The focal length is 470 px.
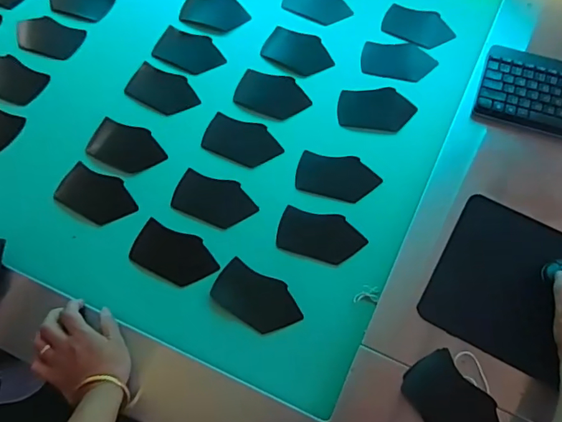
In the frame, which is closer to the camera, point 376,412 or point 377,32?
point 376,412

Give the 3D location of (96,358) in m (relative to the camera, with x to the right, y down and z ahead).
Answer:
(-0.229, 0.184, 0.607)

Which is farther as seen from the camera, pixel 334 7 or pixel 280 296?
pixel 334 7

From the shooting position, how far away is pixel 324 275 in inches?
27.29

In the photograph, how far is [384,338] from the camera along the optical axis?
0.622m

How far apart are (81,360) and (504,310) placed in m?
0.556

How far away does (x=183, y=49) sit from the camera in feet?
2.895

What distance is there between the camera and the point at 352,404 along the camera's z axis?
1.945 ft

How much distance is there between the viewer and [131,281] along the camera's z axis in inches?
27.75

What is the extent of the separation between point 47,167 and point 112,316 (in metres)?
0.292

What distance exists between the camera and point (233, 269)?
70.6 centimetres

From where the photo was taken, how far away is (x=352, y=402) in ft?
1.949

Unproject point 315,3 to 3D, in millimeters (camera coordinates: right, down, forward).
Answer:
(67, -395, 913)

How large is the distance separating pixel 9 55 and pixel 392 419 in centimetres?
89.4

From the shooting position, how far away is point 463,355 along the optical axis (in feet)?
1.984

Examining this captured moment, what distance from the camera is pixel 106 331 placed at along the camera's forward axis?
0.628 meters

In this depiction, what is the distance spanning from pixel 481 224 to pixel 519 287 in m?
0.102

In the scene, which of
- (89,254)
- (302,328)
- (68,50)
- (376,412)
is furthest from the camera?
(68,50)

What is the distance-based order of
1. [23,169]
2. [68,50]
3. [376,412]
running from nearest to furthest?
[376,412], [23,169], [68,50]

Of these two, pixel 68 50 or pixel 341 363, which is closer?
pixel 341 363

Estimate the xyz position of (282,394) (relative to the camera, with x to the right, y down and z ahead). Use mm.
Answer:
(3, 236, 608)

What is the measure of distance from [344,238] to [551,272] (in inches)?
11.40

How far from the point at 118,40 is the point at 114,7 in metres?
0.087
